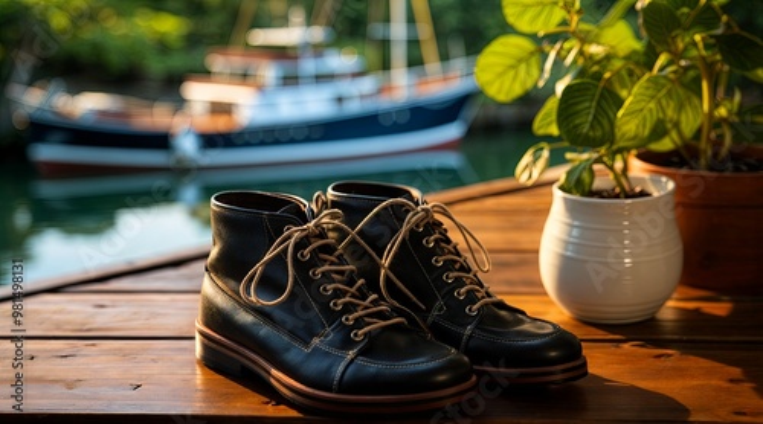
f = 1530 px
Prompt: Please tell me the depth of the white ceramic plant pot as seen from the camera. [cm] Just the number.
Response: 151

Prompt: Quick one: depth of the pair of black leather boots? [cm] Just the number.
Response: 134

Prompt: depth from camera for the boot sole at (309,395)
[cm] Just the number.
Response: 131

